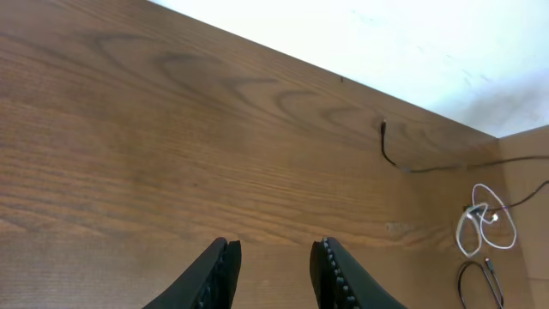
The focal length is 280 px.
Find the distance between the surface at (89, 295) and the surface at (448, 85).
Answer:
74.3 cm
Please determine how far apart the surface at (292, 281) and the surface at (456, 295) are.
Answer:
41.9 cm
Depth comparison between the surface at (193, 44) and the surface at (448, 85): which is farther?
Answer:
the surface at (448, 85)
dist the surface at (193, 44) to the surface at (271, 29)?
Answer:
13.5 cm
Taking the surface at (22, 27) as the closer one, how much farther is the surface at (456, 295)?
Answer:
25.7 cm
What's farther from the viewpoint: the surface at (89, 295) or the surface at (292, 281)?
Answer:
the surface at (292, 281)
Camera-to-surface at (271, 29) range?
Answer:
48.0 cm
